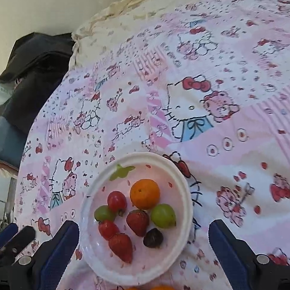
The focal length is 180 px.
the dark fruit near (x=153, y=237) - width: 0.9 inches.
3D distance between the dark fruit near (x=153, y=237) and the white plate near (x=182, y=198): 2.5 inches.
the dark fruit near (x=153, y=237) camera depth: 8.8 inches.
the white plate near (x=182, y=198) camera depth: 8.8 inches.
